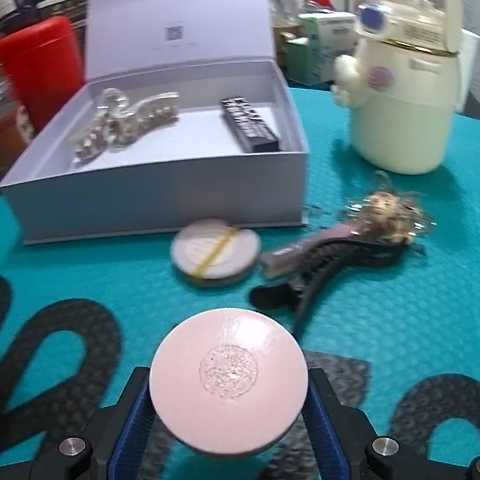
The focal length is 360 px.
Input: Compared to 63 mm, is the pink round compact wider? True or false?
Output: False.
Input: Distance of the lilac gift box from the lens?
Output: 328 mm.
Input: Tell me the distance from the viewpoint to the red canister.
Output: 301 mm.
